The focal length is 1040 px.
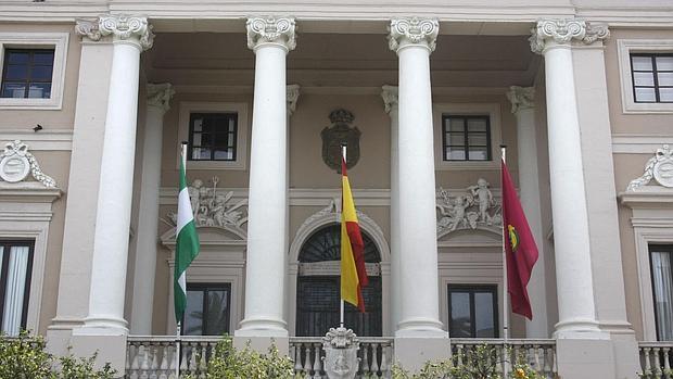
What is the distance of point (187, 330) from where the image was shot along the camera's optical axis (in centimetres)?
2438

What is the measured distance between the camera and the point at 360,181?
84.4ft

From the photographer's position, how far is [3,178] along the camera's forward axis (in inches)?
839

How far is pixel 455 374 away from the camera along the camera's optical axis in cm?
1827

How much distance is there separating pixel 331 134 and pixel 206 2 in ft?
17.9

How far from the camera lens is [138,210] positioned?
79.9ft

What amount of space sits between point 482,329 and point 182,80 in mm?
9580

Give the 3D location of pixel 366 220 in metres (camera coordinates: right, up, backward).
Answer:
(0.73, -0.77, -25.38)

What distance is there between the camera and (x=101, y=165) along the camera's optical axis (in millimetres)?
21016

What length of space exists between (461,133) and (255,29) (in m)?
6.88

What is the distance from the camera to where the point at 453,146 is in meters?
26.1

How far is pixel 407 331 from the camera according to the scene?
1984cm

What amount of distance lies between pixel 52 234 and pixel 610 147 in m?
11.5

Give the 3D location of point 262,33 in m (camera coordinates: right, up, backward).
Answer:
(-1.55, 3.25, -21.62)

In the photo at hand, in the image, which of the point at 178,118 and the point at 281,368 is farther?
the point at 178,118

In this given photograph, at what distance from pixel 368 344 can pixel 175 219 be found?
694 cm

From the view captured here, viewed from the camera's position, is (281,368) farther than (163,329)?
No

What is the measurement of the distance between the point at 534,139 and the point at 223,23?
8.11 meters

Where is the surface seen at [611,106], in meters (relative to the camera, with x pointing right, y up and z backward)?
(5.81, 1.74, -21.95)

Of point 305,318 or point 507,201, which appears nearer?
point 507,201

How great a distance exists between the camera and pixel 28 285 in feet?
68.5
